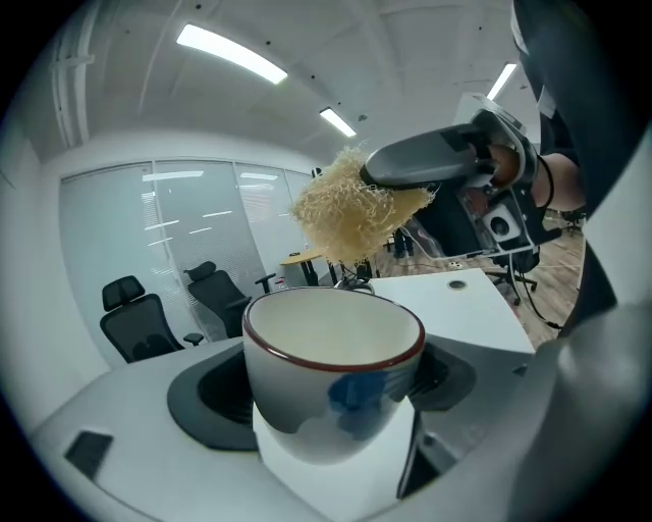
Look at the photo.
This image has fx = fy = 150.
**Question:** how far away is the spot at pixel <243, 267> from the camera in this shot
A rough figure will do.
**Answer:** 74 in.

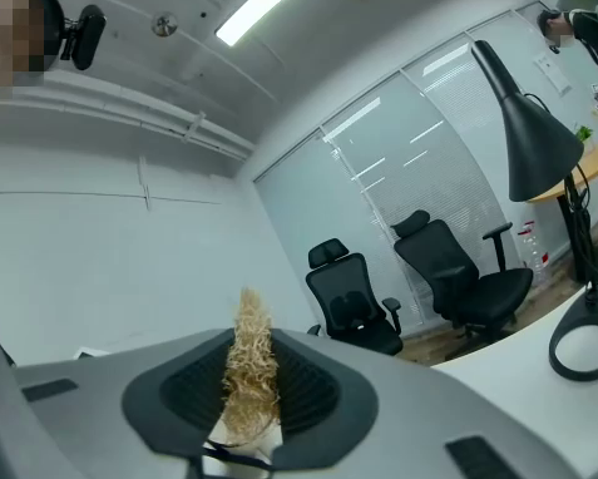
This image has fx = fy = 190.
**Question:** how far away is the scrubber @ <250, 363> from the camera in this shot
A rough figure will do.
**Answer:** 4 in.

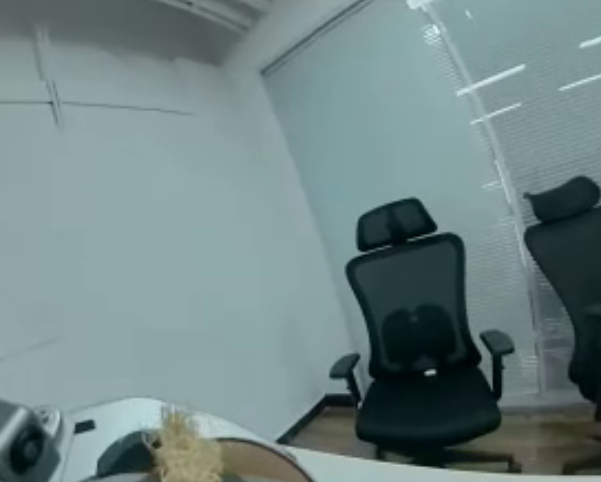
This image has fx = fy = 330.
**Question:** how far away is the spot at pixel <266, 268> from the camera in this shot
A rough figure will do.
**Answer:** 82 in.

